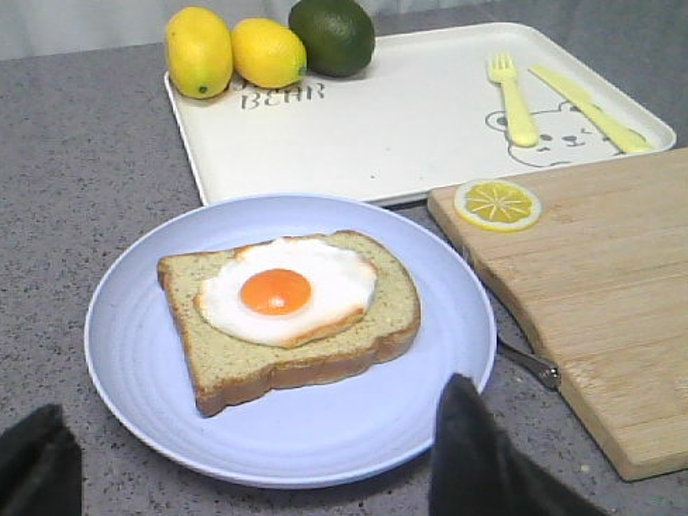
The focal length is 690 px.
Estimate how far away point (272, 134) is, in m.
0.58
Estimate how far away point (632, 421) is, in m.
0.34
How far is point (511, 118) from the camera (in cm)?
57.6
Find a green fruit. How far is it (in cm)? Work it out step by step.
Location: (335, 28)
Opposite edges: (300, 38), (373, 38)
Apparent size = 373 - 300 = 73 px
True size: about 6.6 cm
Depth = focal length * true size / apparent size = 690 * 6.6 / 73 = 62.4 cm
